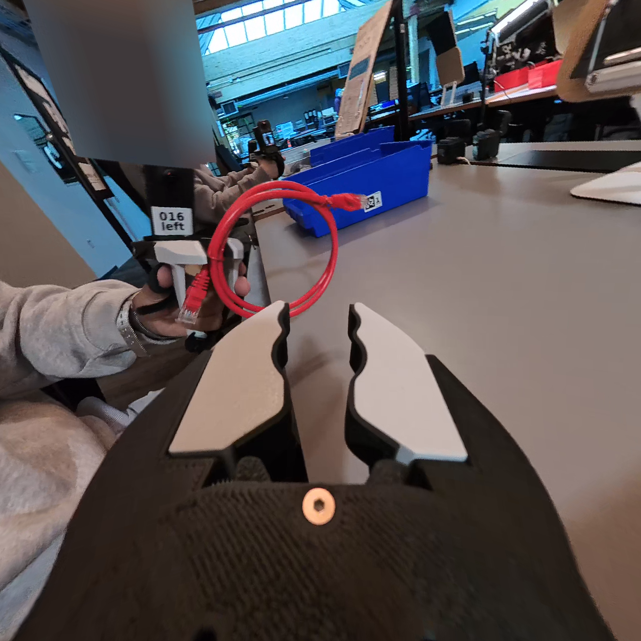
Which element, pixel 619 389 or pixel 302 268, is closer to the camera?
pixel 619 389

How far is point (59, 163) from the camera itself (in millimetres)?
3678

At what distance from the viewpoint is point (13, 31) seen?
3534 mm

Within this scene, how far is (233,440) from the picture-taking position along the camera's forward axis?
6.6 centimetres

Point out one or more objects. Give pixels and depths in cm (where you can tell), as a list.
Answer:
- blue bin (364, 187): 52.7 cm
- table (485, 277): 30.5 cm
- cable (345, 202)

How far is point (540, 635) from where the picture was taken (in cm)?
3.8

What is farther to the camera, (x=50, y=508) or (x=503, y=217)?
(x=503, y=217)

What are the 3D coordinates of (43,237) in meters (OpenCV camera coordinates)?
(-3.195, -0.962, 3.106)

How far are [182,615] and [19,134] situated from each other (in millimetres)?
5248

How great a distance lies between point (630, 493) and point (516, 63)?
135.86 inches

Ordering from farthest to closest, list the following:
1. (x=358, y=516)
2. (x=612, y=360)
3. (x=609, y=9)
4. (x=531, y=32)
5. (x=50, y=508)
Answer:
(x=531, y=32), (x=609, y=9), (x=50, y=508), (x=612, y=360), (x=358, y=516)

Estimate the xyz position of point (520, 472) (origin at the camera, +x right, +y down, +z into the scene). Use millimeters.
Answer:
(45, 34, 60)

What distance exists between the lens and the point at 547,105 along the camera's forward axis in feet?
5.57

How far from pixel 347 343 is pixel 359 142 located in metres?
0.96

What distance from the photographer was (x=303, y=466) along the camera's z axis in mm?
194

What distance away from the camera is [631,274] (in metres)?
0.25

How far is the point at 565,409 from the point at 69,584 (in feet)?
0.78

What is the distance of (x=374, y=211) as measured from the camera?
56.7 cm
